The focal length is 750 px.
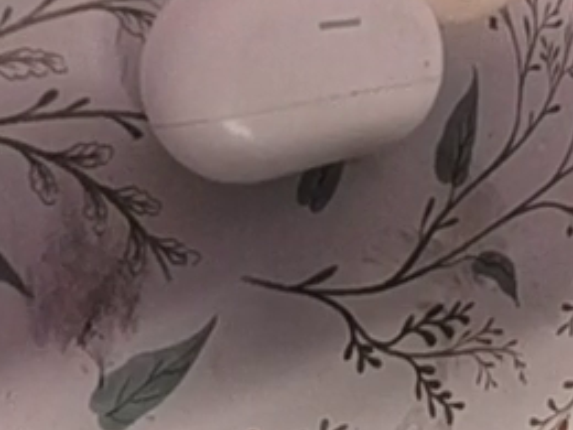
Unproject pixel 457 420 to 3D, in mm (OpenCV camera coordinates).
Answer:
(48, 59, 206)

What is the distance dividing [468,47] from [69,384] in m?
0.13

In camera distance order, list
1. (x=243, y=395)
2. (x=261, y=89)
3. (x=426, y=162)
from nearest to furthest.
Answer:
(x=261, y=89), (x=243, y=395), (x=426, y=162)

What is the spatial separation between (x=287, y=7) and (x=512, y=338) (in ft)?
0.44

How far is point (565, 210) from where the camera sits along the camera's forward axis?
0.23 metres

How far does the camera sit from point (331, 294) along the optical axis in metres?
0.17

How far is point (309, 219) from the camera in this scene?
166 millimetres

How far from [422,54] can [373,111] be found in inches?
0.68

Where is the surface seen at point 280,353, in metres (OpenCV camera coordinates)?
(-0.002, 0.031, 0.166)

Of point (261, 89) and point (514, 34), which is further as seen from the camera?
point (514, 34)

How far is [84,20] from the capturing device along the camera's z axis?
5.15 inches

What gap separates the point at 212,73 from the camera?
124mm

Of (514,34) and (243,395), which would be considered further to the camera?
(514,34)

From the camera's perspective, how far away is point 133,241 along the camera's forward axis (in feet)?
0.47

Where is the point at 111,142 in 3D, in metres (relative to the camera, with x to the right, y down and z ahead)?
(-0.033, -0.013, 0.137)

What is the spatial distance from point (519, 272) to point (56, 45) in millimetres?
148

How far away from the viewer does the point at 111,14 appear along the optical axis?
0.13 metres

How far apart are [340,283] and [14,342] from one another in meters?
0.08

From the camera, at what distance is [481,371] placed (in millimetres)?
209

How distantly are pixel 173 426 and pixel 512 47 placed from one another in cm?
13.6

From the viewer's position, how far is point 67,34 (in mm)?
129

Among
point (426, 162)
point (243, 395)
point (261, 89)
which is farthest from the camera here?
point (426, 162)
